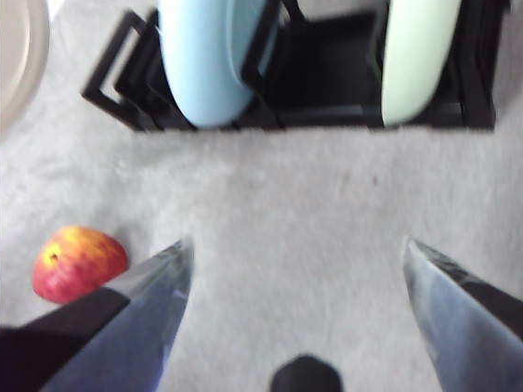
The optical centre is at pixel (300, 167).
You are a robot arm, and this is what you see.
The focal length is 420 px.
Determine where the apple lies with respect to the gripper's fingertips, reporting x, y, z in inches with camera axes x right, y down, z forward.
(-7.5, 2.1, 9.1)
